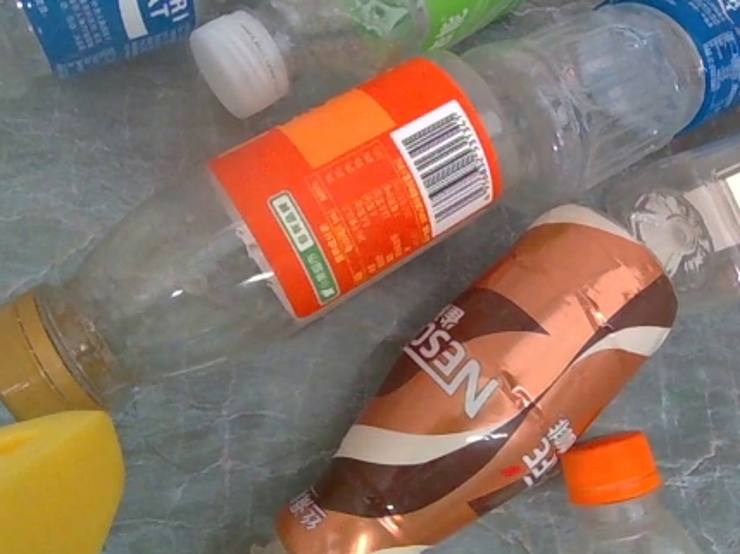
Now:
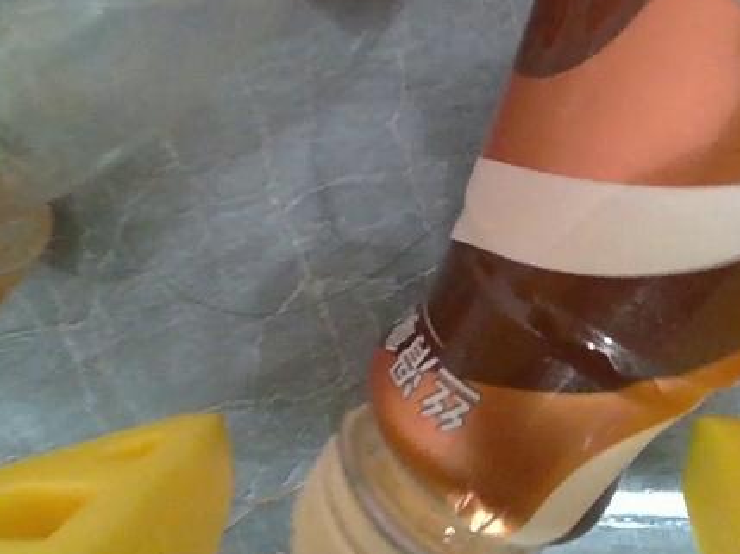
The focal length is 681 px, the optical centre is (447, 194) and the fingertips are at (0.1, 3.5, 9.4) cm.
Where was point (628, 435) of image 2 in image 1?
[379, 545]
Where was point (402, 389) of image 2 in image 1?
[294, 514]
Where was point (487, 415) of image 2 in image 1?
[328, 525]
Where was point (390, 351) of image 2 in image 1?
[292, 502]
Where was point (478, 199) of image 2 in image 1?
[347, 436]
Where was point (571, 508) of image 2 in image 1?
out of view
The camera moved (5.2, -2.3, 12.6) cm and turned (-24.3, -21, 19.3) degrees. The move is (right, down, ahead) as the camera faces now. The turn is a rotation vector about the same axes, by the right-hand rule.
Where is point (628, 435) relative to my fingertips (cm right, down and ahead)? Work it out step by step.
In image 1: (379, 545)
Lens distortion: small
Without the rotation = (379, 545) rotated by (24.3, 21, -19.3) degrees = (693, 202)
Disparity in y = 202 - 435 = -233 px
Pixels from centre = 202 - 194 = 8 px
Depth = (focal length × move down - pixels from centre × move ahead) / disparity = (681 × (-2.3) - 8 × 12.6) / (-233) = (-1566.3 - 100.8) / (-233) = -1667.1 / (-233) = 7.2 cm
Right of the camera = (x - centre x) × depth / focal length = (628 - 447) × 7.2 / 681 = 1.9 cm
Down from the camera = (y - centre y) × depth / focal length = (435 - 194) × 7.2 / 681 = 2.5 cm
Offset = (right, down, depth) - fingertips = (1.9, 2.5, 7.2) - (0.1, 3.5, 9.4) = (1.8, -1.0, -2.2) cm
Would closing now pinch that exact spot? maybe
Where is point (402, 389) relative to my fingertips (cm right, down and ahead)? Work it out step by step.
In image 1: (294, 514)
Lens distortion: small
Without the rotation = (294, 514) rotated by (24.3, 21, -19.3) degrees = (606, 196)
Disparity in x = 606 - 402 = 204 px
Pixels from centre = 606 - 447 = 159 px
Depth = (focal length × move right - pixels from centre × move ahead) / disparity = (681 × 5.2 - 159 × 12.6) / 204 = (3541.2 - 2003.4) / 204 = 1537.8 / 204 = 7.5 cm
Right of the camera = (x - centre x) × depth / focal length = (402 - 447) × 7.5 / 681 = -0.5 cm
Down from the camera = (y - centre y) × depth / focal length = (389 - 194) × 7.5 / 681 = 2.1 cm
Offset = (right, down, depth) - fingertips = (-0.5, 2.1, 7.5) - (0.1, 3.5, 9.4) = (-0.6, -1.4, -1.9) cm
Would closing now pinch that exact spot? no
